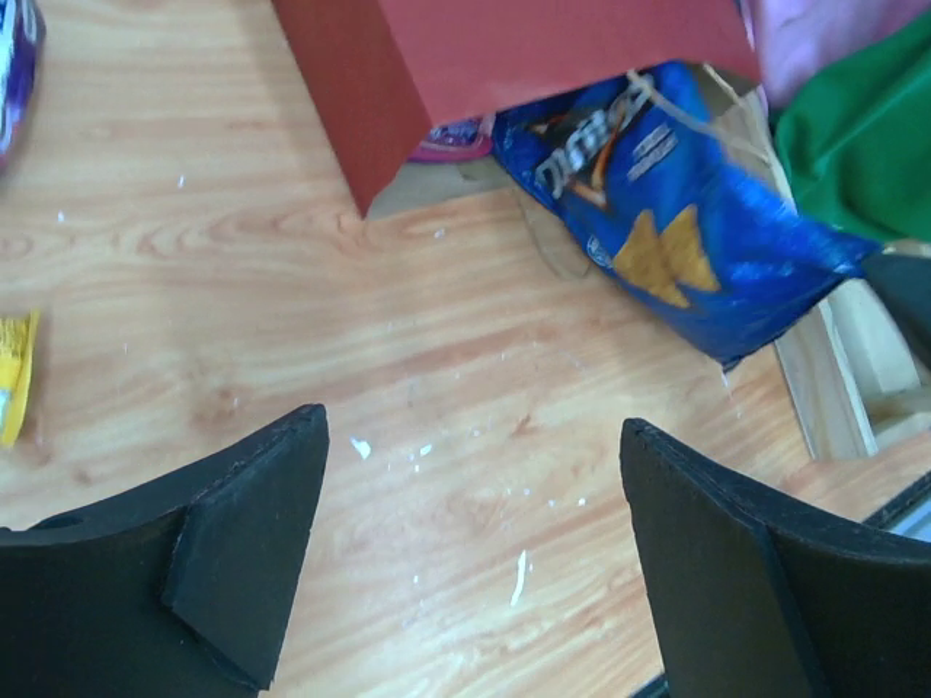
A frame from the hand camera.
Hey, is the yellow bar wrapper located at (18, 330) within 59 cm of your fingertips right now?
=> Yes.
